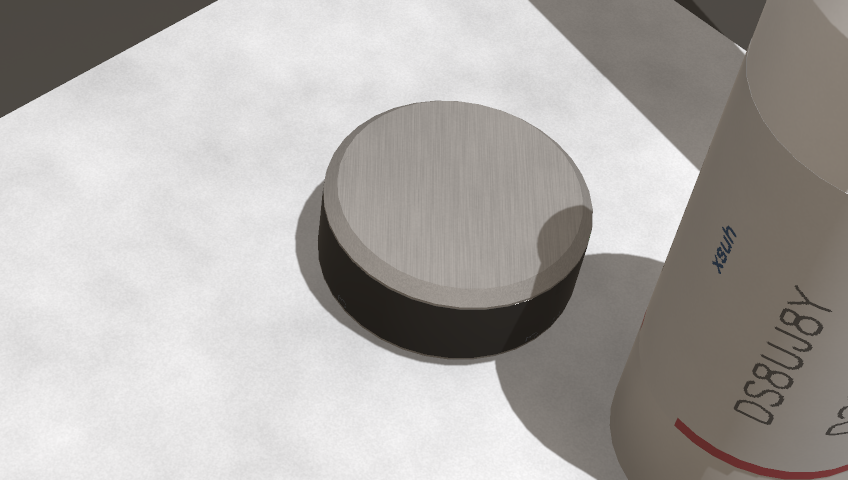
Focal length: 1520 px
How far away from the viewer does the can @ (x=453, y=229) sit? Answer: 463 millimetres
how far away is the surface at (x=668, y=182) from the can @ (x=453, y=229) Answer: 106 millimetres
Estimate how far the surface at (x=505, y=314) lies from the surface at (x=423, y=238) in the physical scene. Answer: 34 millimetres
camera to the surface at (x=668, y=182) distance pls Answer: 534 millimetres
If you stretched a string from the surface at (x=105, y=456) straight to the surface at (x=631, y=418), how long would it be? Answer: 153 millimetres
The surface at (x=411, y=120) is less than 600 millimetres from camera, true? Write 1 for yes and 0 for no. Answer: 1
